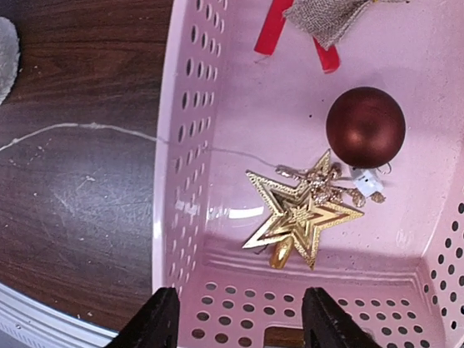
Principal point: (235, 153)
I'm trying to figure out where the red bauble is compared to the tips of the gripper fingers. Can you give me x, y, z in metres? The axes follow the camera: x right, y down, z forward.
(0.068, -0.071, 0.047)
The camera defines the axes x right, y down, z forward. What's the position of the small white tag relative to it in metres?
(0.081, 0.017, 0.162)
